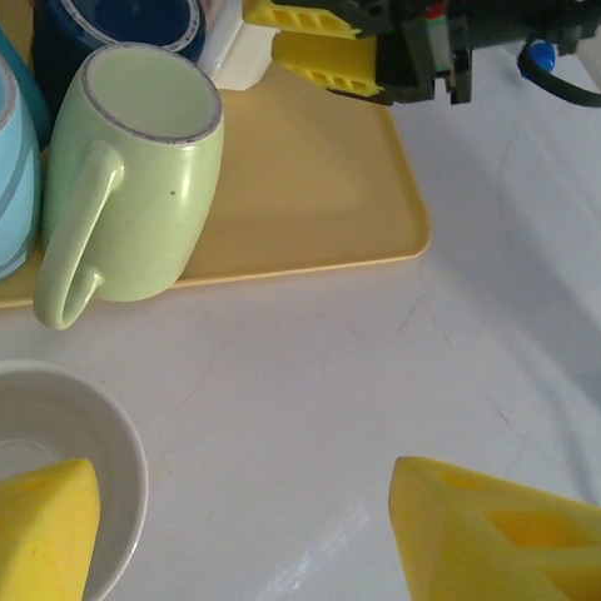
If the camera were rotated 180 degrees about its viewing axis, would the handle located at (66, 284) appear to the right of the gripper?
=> yes
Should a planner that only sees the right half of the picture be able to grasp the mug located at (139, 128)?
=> no
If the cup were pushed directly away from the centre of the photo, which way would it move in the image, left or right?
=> left
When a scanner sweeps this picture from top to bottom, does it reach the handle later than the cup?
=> yes
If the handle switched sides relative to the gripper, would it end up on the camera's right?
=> yes
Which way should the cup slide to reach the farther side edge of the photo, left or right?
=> right
